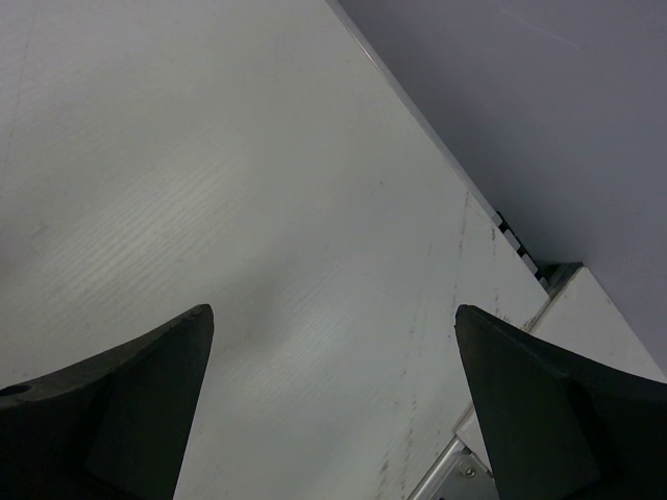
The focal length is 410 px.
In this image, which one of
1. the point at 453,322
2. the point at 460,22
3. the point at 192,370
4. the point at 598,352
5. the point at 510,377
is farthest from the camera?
the point at 598,352

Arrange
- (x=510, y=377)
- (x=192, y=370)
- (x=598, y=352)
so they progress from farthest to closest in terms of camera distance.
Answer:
(x=598, y=352) → (x=192, y=370) → (x=510, y=377)

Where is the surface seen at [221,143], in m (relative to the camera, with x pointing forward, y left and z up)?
(0.263, 0.077, 0.073)

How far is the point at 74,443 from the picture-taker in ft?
0.230

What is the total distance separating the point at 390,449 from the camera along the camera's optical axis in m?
0.291

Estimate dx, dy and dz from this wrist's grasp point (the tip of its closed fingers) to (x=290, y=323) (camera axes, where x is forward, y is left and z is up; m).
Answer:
(0.123, 0.033, -0.026)

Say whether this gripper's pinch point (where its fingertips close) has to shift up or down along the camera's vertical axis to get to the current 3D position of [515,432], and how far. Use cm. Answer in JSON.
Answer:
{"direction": "down", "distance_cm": 2.6}

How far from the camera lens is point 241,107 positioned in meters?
0.269

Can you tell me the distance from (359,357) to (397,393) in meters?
0.041

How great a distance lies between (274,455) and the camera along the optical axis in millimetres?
263

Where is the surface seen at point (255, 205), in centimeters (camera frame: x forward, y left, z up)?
(26.9, 5.6, 3.3)

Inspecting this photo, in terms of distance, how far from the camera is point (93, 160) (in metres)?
0.236

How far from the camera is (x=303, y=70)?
28.6 cm

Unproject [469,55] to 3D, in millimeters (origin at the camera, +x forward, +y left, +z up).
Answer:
(283, -89, 140)

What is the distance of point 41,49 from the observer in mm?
228

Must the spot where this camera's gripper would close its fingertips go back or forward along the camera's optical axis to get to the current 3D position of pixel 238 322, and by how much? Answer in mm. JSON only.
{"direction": "forward", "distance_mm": 110}

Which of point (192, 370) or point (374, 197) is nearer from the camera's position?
point (192, 370)

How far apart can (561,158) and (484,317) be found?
0.728ft

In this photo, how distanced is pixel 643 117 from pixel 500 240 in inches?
5.10

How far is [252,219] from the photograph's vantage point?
267mm

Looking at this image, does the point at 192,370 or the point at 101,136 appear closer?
the point at 192,370

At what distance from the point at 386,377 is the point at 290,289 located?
0.312 ft

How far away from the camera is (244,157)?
0.877ft

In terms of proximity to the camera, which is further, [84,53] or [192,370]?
[84,53]

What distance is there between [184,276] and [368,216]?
13.1cm

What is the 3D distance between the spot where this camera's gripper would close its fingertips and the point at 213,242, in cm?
13.7

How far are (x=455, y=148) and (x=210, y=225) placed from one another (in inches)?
8.55
